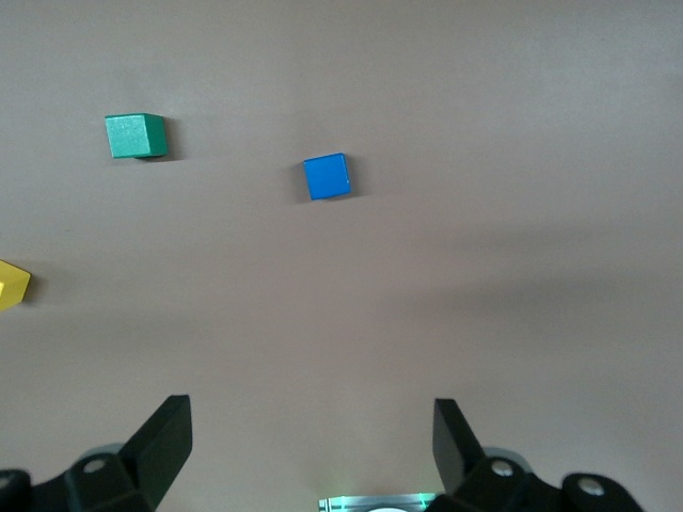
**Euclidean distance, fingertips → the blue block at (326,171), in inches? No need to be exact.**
14

